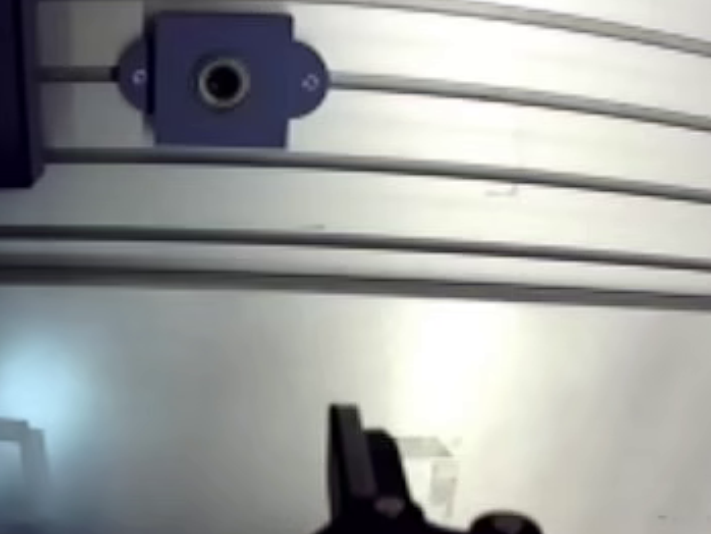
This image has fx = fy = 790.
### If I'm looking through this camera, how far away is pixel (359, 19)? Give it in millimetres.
Approximately 434mm

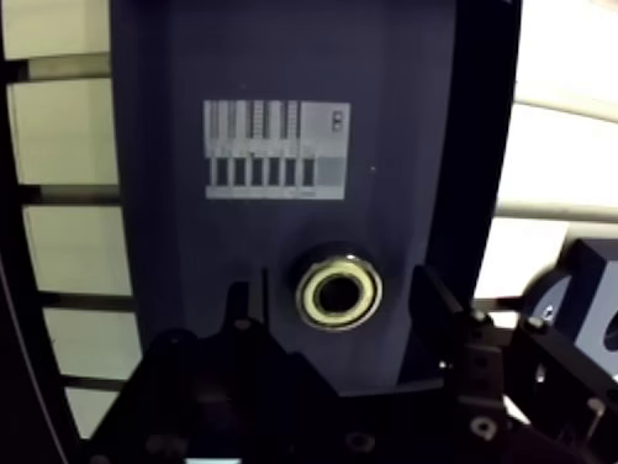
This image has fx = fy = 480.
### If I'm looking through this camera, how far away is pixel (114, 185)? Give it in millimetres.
Approximately 171mm

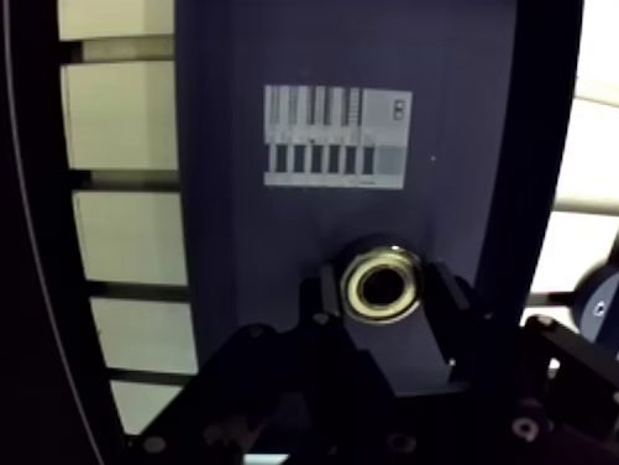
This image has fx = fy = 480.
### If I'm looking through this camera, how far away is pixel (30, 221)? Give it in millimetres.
Approximately 164mm

